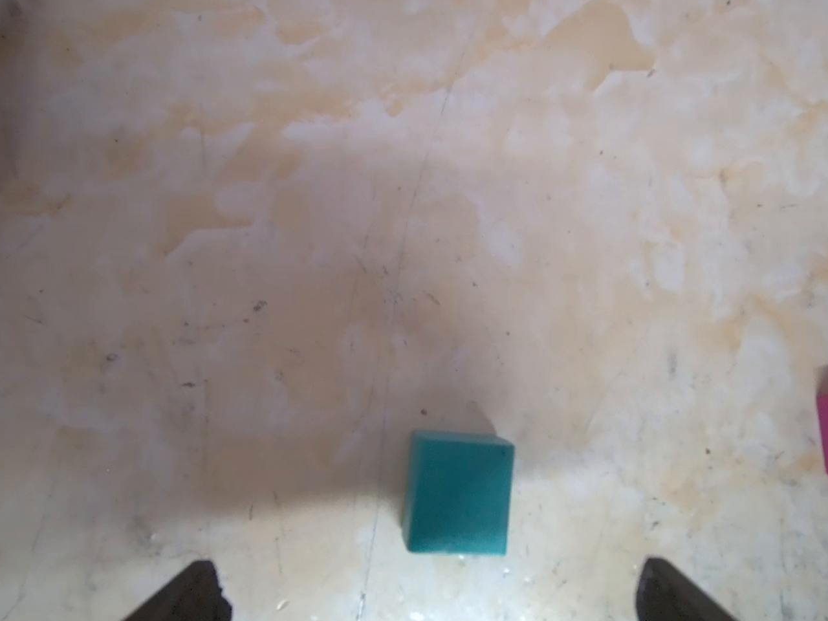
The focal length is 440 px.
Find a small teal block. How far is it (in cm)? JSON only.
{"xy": [455, 517], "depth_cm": 12.4}
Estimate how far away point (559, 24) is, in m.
0.151
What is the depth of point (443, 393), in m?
0.140
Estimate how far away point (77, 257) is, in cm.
12.0
